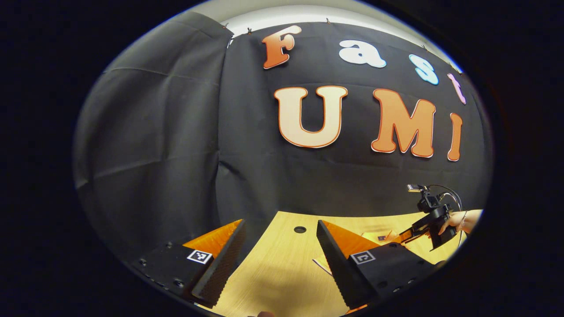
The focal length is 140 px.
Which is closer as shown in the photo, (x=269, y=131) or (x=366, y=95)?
(x=366, y=95)

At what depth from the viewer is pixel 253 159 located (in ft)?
2.311

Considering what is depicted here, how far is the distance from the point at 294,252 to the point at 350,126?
62.8 cm

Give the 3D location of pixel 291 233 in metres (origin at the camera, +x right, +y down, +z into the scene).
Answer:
(0.041, 0.360, 0.554)

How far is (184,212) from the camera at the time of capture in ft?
1.593

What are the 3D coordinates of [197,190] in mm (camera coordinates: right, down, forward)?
(-396, 152, 556)

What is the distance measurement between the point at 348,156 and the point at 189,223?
2.711 ft

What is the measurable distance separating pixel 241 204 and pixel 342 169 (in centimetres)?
57.2

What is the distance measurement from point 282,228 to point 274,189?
0.823ft

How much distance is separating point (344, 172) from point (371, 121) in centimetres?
29.5

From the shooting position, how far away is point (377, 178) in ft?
1.839

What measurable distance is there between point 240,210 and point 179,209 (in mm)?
353

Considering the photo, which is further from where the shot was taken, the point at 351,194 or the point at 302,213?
the point at 302,213

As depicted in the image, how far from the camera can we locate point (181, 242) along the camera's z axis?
0.436 metres

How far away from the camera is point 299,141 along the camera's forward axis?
0.661 meters

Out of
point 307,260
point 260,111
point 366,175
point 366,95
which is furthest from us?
point 260,111

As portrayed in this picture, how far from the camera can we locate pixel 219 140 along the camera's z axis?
665 mm

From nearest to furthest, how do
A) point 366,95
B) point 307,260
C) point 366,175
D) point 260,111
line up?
1. point 307,260
2. point 366,95
3. point 366,175
4. point 260,111

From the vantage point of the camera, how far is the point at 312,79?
0.549m

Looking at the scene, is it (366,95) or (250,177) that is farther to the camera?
(250,177)

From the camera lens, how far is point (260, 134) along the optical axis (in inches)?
27.55

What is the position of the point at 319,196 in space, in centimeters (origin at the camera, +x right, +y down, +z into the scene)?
(18.9, 20.1, 69.2)

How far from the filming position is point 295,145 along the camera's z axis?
67.6 centimetres
